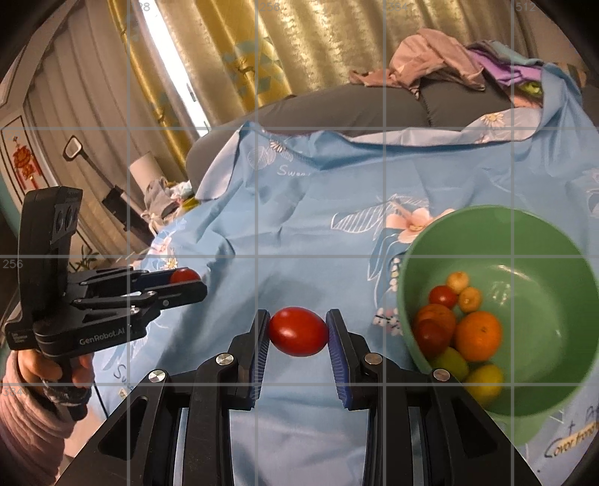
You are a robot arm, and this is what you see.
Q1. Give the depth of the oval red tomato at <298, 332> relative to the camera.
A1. 103 millimetres

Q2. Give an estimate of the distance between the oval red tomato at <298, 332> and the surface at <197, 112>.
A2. 1233 millimetres

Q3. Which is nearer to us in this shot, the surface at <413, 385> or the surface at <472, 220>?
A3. the surface at <413, 385>

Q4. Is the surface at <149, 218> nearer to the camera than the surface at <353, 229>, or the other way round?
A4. the surface at <353, 229>

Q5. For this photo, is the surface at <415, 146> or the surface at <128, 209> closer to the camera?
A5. the surface at <415, 146>

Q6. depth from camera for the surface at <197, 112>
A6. 922 millimetres

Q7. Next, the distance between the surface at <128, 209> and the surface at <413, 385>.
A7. 1568 millimetres

